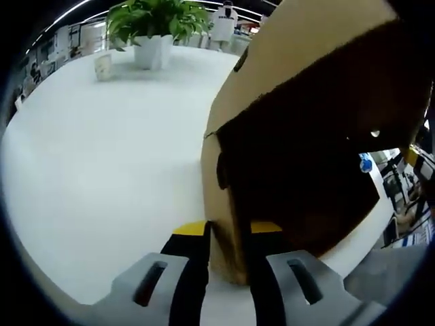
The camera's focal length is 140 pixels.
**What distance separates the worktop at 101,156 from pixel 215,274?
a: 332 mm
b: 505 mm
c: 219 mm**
c

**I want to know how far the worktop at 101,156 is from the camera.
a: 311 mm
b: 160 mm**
b

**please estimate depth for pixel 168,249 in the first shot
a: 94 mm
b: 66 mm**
b

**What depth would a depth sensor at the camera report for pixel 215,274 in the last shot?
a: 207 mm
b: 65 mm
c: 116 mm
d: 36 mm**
c

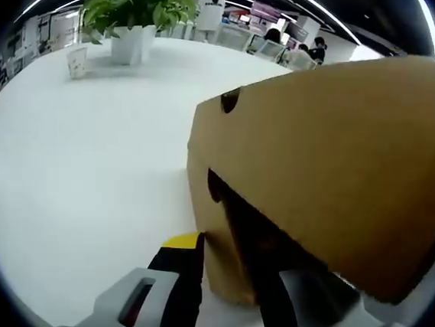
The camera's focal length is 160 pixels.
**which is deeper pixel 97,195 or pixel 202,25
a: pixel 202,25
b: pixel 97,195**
a

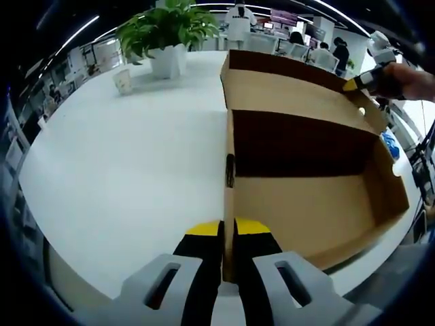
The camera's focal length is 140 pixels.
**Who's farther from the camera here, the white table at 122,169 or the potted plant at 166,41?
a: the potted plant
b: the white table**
a

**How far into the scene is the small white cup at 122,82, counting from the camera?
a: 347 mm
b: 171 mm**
a

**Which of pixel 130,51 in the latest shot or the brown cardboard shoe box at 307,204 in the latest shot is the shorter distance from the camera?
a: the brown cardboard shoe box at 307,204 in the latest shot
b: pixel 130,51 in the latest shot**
a

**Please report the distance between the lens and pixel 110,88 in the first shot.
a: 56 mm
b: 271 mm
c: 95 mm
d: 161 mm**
b

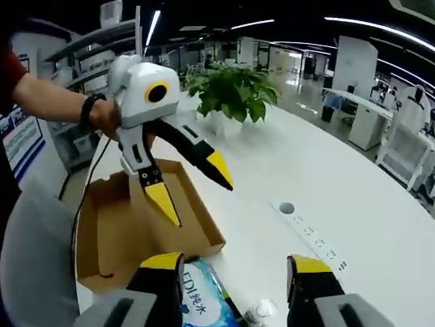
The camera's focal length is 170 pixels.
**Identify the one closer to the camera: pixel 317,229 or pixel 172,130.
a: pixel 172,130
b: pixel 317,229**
a

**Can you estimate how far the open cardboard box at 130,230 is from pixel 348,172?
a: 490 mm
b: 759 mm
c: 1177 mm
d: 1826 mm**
b

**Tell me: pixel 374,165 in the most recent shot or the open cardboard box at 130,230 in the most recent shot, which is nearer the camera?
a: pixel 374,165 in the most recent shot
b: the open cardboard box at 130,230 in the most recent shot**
b

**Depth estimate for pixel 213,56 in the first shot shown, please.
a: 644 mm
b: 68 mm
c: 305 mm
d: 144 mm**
a

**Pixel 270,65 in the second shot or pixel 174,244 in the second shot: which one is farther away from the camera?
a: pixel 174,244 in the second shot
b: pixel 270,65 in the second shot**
b

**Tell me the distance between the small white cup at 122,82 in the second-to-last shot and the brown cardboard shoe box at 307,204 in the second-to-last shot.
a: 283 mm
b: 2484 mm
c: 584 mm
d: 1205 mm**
c

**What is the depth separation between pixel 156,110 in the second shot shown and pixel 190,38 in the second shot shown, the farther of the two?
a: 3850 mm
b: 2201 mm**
b

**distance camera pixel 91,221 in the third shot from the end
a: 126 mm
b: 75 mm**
a

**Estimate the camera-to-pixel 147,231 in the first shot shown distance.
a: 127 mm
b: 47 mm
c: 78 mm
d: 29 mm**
a

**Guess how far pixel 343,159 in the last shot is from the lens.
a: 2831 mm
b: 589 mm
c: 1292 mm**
b

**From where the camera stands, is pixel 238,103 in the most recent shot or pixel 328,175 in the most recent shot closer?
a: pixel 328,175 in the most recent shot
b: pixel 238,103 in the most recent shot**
a

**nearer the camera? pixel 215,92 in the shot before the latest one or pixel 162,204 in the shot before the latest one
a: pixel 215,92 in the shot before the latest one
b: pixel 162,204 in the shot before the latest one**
b

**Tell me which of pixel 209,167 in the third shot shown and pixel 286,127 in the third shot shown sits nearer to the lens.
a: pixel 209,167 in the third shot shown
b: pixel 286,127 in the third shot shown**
b

